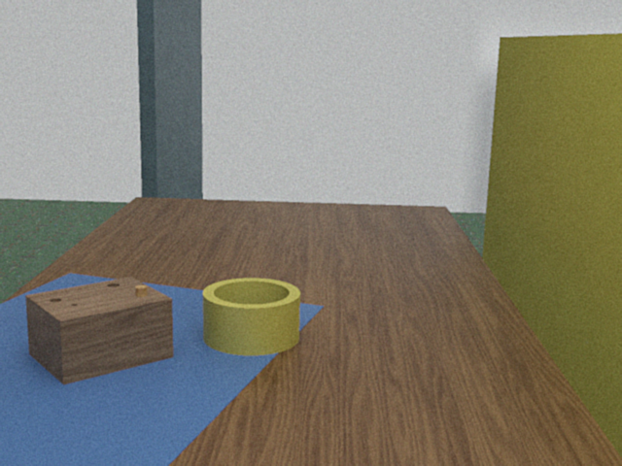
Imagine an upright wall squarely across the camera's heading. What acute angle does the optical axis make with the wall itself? around 76 deg
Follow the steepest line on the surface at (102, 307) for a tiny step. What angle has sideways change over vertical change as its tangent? around 89 deg
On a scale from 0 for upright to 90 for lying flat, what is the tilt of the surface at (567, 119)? around 0 deg
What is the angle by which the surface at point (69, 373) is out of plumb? around 0 deg
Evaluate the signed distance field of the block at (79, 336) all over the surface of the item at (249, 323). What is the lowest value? around 0.041 meters
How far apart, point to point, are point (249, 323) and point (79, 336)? around 0.156 meters
